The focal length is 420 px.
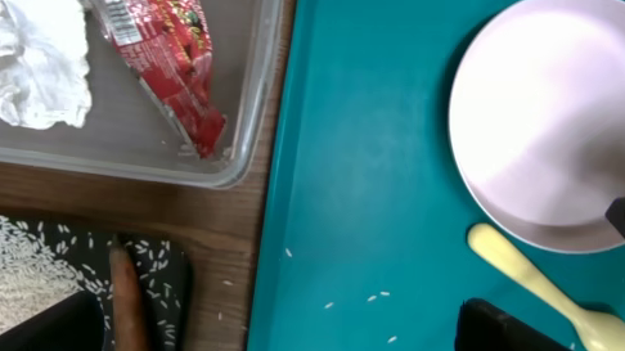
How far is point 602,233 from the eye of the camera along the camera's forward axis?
31.9 centimetres

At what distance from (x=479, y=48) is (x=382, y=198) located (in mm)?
128

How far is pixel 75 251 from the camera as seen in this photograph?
0.280 m

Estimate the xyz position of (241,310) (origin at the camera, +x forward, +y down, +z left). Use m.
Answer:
(0.299, 0.097, 0.052)

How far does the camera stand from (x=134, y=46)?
0.263 m

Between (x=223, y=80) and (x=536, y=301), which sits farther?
(x=536, y=301)

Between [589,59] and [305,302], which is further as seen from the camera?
[589,59]

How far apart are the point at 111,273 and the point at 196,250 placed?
0.058m

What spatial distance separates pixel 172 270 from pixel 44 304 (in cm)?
9.1

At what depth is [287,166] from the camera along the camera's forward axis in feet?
0.972

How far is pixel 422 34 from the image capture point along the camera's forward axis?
0.313 meters

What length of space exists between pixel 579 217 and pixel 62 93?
1.237ft

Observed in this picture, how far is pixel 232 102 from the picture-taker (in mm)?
291

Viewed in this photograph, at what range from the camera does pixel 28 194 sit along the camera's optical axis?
0.280m

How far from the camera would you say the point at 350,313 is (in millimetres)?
306

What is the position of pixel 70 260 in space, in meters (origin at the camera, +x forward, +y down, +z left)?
(0.280, 0.059, 0.169)

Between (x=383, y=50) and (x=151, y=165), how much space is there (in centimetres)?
18.7

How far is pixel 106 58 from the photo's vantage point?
0.902 feet

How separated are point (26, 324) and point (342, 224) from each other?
9.65 inches

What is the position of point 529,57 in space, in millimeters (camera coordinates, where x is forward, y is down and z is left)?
(321, -89, -161)

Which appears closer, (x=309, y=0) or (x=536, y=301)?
(x=309, y=0)
